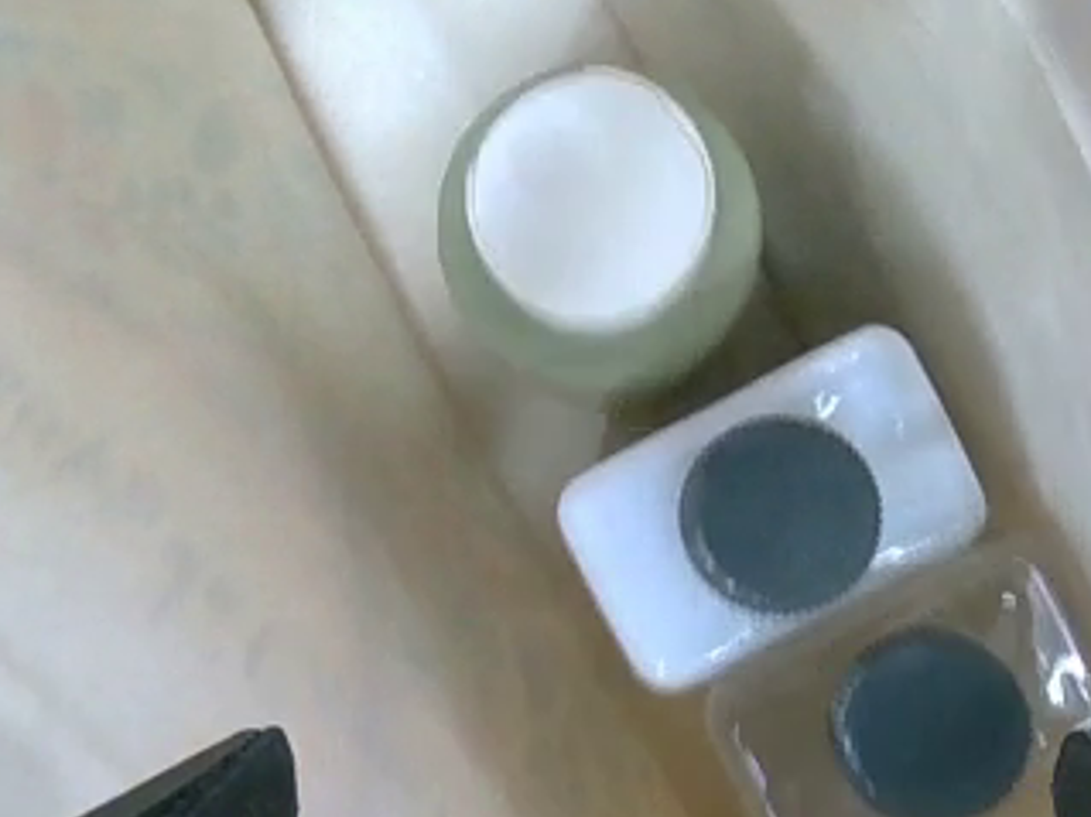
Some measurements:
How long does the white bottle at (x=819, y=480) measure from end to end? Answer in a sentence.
That's around 0.073 m.
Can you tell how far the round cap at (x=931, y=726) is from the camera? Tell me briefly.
0.240 m.
